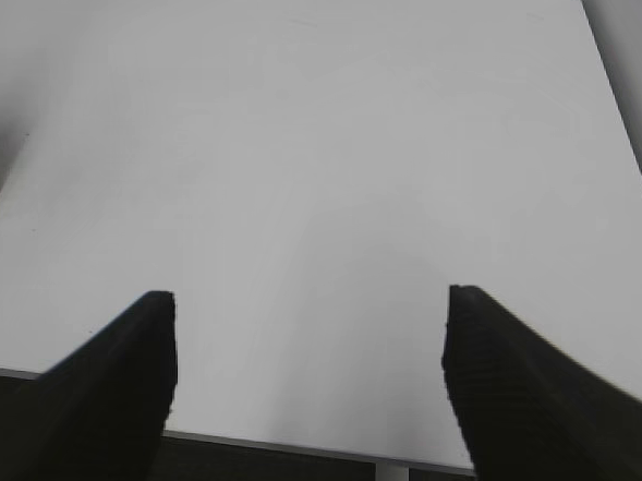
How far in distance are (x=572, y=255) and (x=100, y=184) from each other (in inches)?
14.92

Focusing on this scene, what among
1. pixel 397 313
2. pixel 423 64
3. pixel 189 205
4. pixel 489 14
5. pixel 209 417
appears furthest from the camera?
pixel 489 14

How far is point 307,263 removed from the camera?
1.328 feet

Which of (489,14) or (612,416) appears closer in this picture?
(612,416)

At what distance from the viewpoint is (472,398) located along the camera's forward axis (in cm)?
10.7

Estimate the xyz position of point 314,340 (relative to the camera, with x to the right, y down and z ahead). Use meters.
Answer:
(-0.005, 0.069, 0.372)

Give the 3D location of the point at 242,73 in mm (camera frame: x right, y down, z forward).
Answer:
(-76, -162, 513)

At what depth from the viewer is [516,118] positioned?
19.79 inches

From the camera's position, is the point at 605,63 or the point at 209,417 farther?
the point at 605,63

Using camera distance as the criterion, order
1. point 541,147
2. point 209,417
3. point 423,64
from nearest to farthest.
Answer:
1. point 209,417
2. point 541,147
3. point 423,64

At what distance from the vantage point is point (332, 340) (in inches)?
14.69

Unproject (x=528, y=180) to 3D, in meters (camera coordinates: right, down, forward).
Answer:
(0.179, -0.052, 0.463)

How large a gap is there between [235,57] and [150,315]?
46.8cm

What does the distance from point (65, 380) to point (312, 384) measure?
11.22 inches

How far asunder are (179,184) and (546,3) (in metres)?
0.469

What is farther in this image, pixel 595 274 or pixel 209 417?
pixel 595 274

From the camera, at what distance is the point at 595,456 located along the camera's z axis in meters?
0.064

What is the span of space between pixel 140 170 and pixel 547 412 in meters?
0.416

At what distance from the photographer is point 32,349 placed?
1.172 ft

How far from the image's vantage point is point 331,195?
1.444 feet

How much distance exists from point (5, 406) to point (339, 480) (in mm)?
1142

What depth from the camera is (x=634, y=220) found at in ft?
1.461

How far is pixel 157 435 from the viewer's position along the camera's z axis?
0.356ft
